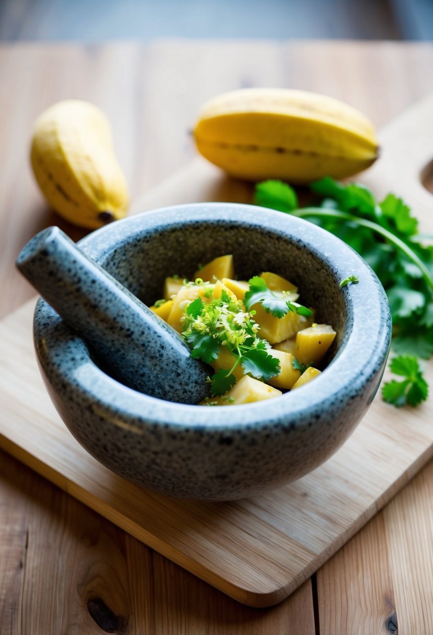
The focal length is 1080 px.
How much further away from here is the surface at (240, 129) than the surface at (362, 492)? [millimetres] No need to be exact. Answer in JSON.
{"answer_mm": 152}
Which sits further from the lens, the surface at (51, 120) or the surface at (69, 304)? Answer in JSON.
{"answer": "surface at (51, 120)"}
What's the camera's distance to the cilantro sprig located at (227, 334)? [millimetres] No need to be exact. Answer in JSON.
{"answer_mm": 490}
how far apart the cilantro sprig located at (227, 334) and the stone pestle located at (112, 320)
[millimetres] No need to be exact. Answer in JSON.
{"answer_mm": 54}
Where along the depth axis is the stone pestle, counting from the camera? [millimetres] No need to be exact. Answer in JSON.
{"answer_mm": 475}
